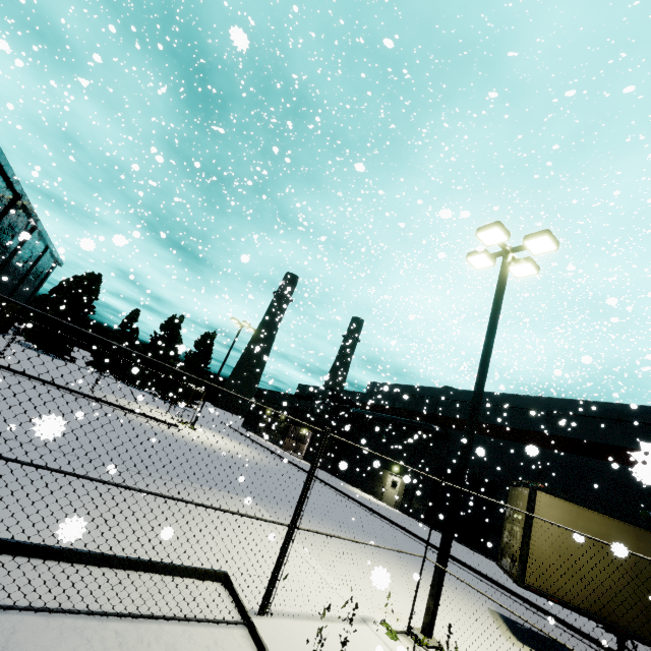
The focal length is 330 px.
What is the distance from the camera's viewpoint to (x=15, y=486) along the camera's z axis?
5965mm

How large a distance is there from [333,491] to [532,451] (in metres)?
22.0

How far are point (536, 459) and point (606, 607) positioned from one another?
562 inches

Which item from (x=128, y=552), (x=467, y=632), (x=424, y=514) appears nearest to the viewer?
(x=128, y=552)

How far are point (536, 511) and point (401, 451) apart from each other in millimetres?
21398

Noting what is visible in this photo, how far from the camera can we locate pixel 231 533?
780 centimetres

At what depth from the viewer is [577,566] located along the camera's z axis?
29.6 feet

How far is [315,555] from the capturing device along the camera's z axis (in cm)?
942

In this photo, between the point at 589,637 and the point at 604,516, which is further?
the point at 589,637

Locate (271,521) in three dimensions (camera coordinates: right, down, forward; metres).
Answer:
(-0.87, 3.14, 5.22)

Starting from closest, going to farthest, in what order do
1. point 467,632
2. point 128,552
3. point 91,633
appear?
1. point 91,633
2. point 128,552
3. point 467,632

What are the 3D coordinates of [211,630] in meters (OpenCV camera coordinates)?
(-1.58, 4.22, 4.51)

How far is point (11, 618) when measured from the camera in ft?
11.4

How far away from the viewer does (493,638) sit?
8586mm

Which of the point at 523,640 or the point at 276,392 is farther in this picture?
the point at 276,392

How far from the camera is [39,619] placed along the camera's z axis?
3594mm

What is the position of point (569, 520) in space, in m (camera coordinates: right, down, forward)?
(7.08, 5.66, 9.46)

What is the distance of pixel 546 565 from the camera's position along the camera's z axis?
9.18m

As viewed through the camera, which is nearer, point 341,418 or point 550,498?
point 550,498

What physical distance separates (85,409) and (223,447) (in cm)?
987

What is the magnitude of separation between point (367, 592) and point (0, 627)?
24.9 feet

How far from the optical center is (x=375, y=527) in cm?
1719

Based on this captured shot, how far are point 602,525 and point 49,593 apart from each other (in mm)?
12655
